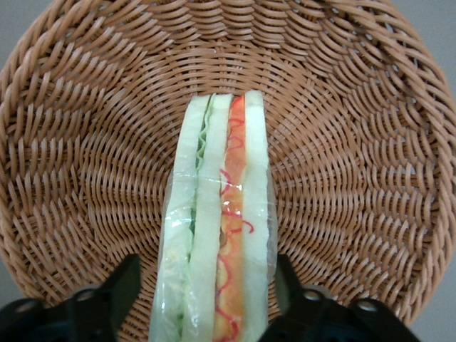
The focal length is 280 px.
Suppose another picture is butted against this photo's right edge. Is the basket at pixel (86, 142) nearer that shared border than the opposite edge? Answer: no
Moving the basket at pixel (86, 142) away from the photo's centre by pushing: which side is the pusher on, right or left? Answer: right
